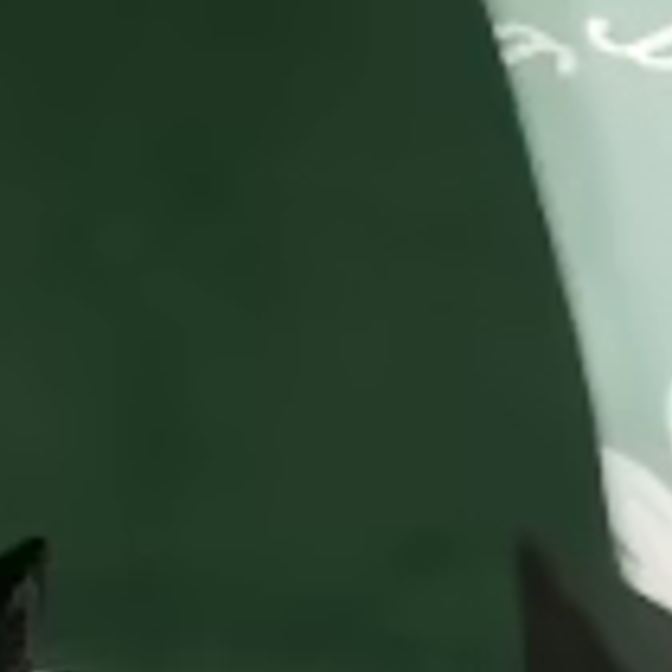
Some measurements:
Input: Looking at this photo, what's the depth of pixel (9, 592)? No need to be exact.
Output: 174 millimetres
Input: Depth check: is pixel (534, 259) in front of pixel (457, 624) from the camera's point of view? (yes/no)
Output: Yes
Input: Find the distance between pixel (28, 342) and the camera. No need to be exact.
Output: 293 millimetres
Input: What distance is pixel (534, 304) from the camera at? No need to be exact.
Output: 252 millimetres
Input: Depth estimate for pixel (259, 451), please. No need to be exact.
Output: 284 millimetres
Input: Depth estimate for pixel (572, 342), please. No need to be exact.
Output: 254 millimetres
